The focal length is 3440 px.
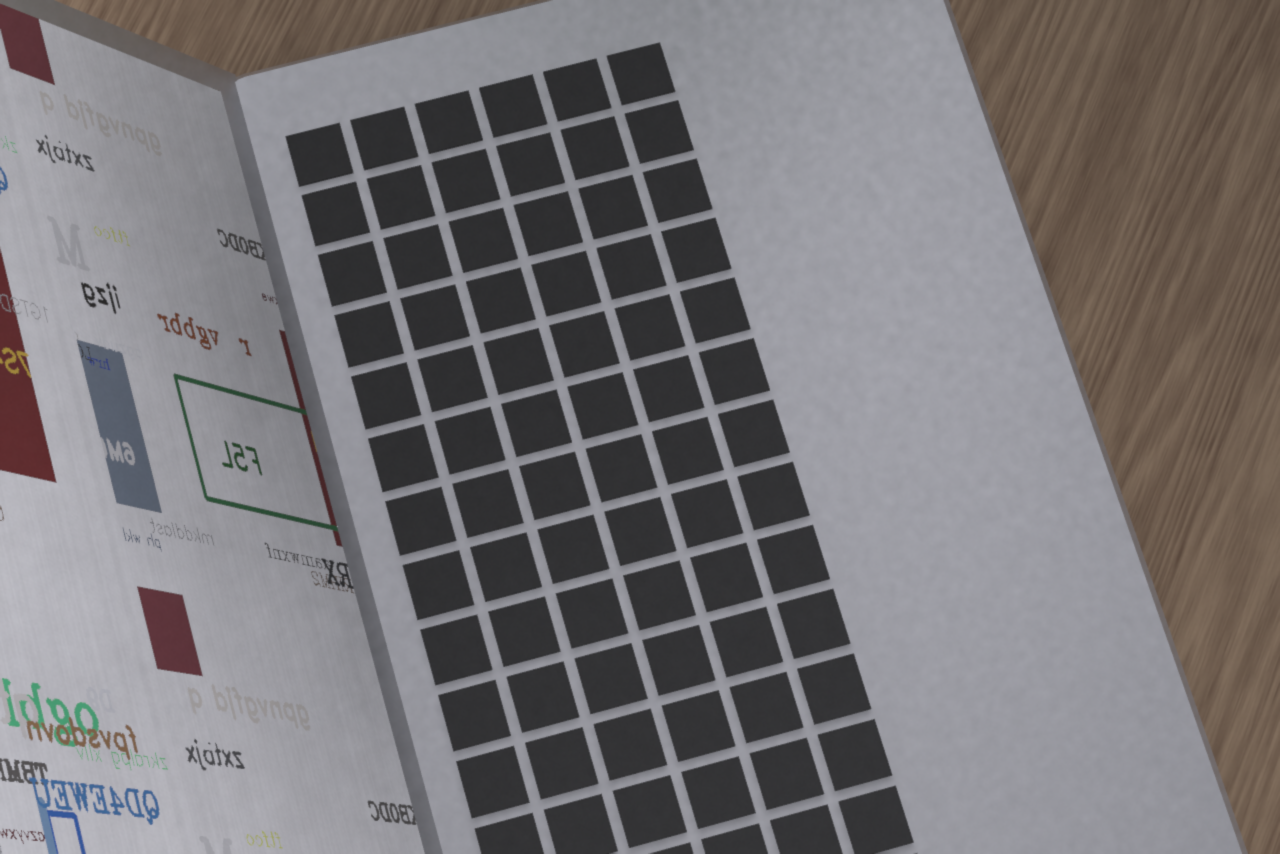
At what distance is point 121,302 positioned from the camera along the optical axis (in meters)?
0.884

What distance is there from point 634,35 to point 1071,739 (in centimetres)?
24.0

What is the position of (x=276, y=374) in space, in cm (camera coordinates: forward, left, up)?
(93.6, 9.9, 1.4)

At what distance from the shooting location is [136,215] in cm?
90.8

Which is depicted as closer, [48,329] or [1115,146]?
[48,329]

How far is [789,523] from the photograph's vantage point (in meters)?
0.941

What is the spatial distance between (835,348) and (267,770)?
0.211m

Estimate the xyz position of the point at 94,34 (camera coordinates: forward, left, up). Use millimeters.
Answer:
(929, 147, 106)

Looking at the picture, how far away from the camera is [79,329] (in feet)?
2.828

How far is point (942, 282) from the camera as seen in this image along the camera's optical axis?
0.966 m

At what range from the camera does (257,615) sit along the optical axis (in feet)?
2.880

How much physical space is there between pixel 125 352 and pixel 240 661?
0.278ft

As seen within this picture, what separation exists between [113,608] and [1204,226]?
346 mm

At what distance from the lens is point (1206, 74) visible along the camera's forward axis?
1.003 meters

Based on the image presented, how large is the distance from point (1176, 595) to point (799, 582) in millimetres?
106

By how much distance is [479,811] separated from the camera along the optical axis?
911mm

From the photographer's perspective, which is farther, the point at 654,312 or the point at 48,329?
the point at 654,312

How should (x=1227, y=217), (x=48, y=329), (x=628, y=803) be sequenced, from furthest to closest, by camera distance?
(x=1227, y=217)
(x=628, y=803)
(x=48, y=329)

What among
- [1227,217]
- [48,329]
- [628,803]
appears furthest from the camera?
[1227,217]

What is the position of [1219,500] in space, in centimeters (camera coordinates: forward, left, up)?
(95.8, -16.1, -2.0)

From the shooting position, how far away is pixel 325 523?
92.6 cm

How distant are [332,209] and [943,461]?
0.186m
